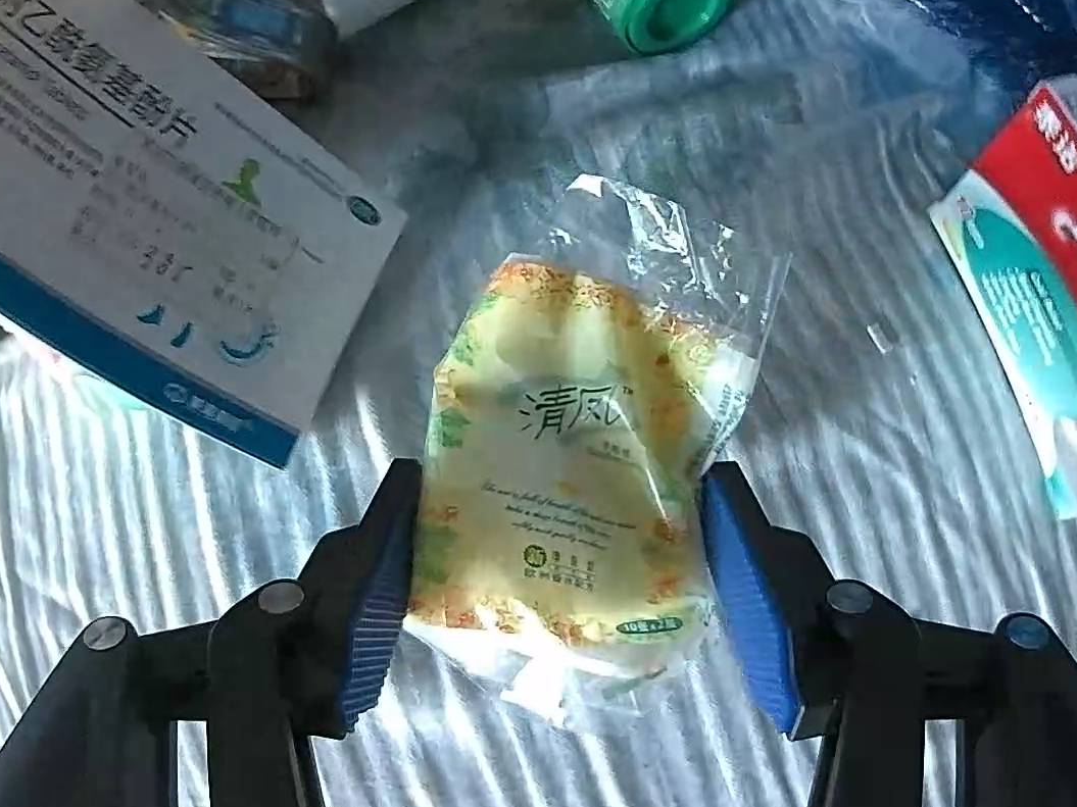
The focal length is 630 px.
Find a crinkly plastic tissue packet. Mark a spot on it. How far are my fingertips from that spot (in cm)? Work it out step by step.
Where the fingertips would meet: pixel (565, 475), depth ≈ 13.1 cm
Crinkly plastic tissue packet: pixel (568, 461), depth ≈ 9.6 cm
Ahead = object depth - fingertip depth = 9.6 - 13.1 = -3.5 cm
Right of the fingertips ≈ 0.0 cm
Down from the fingertips ≈ -1.1 cm
Distance = sqrt(ahead^2 + right^2 + down^2) = sqrt((-3.5)^2 + 0.0^2 + (-1.1)^2) = 3.7 cm
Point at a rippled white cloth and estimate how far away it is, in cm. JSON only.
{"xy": [67, 584], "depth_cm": 17.1}
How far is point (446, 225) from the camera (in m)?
0.23
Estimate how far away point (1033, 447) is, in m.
0.20
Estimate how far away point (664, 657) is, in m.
0.09
